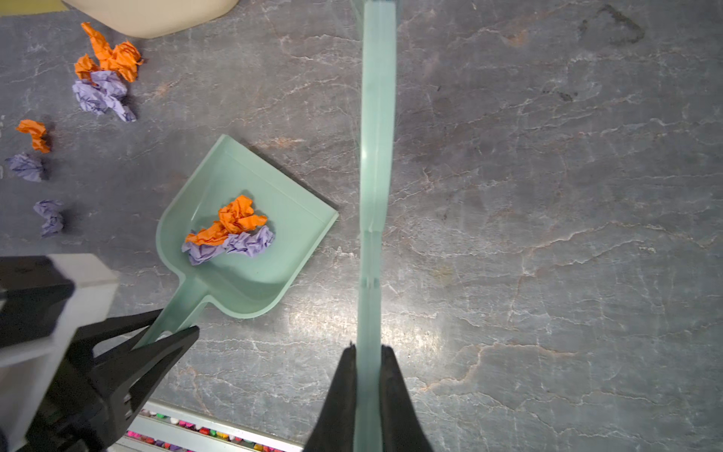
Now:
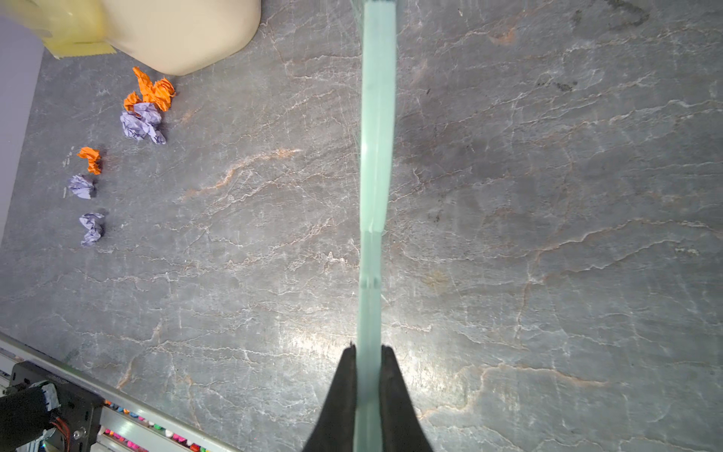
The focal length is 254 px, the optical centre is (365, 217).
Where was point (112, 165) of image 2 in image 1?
[65, 142]
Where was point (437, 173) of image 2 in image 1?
[445, 172]
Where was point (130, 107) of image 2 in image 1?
[84, 75]
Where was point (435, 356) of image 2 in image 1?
[439, 338]
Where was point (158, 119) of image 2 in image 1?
[123, 91]
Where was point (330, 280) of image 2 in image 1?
[340, 273]
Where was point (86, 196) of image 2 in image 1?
[35, 178]
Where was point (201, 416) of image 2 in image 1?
[210, 403]
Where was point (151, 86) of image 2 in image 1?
[110, 49]
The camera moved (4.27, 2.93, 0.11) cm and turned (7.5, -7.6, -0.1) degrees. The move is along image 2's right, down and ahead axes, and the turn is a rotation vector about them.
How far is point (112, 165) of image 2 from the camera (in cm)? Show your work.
Match in image 1: (65, 142)
Lens distortion: small
With the camera's turn undone = (65, 142) rotated by (-7.5, 7.6, 0.1) degrees = (141, 184)
Disparity in x = 141 − 112 = 29 px
Pixels from centre = 141 − 365 = -224 px
Depth = (focal length × move right − pixels from centre × move ahead) ÷ disparity = (254 × 4.27 − (-224) × 0.11) ÷ 29 = (1084.58 − (-24.64)) ÷ 29 = 1109.22 ÷ 29 = 38.2 cm
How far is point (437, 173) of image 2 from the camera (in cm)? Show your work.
Match in image 1: (445, 172)
Lens distortion: small
With the camera's turn undone = (445, 172) rotated by (-7.5, 7.6, 0.1) degrees = (482, 204)
Disparity in x = 482 − 437 = 45 px
Pixels from centre = 482 − 365 = 117 px
Depth = (focal length × move right − pixels from centre × move ahead) ÷ disparity = (254 × 4.27 − 117 × 0.11) ÷ 45 = (1084.58 − 12.87) ÷ 45 = 1071.71 ÷ 45 = 23.8 cm
